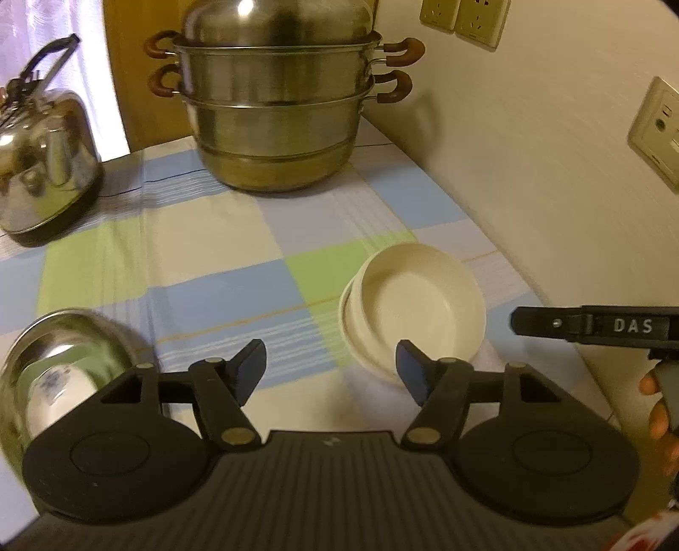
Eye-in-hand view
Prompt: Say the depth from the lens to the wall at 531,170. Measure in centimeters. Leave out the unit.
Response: 33.7

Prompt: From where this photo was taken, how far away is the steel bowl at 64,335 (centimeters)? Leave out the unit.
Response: 24.1

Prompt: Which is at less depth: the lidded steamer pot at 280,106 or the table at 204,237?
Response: lidded steamer pot

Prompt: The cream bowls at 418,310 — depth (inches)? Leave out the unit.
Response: 11.5

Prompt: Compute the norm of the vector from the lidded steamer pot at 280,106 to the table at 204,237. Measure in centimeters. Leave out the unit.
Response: 18.6

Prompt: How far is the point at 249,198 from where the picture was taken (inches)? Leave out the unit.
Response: 16.8

